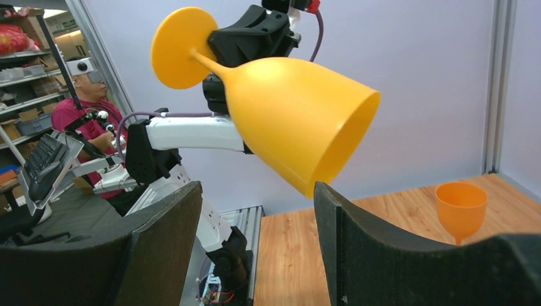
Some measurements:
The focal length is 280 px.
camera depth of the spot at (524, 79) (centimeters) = 67
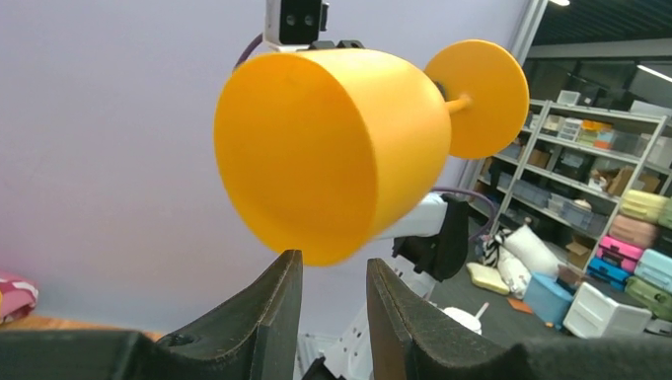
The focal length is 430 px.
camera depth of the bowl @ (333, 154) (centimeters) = 14
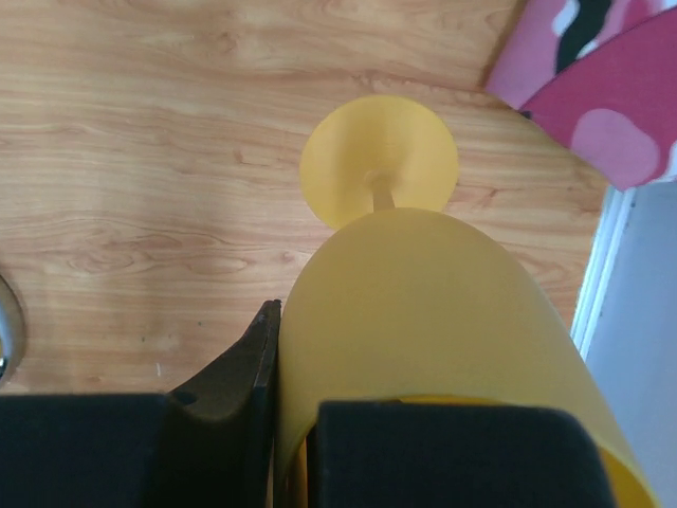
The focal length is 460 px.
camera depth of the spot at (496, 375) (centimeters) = 7
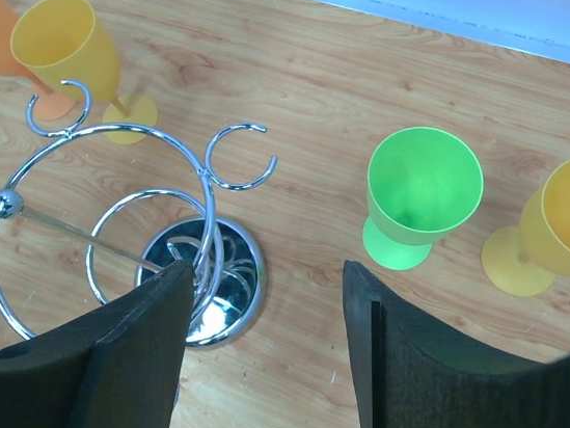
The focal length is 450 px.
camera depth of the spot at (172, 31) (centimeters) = 61
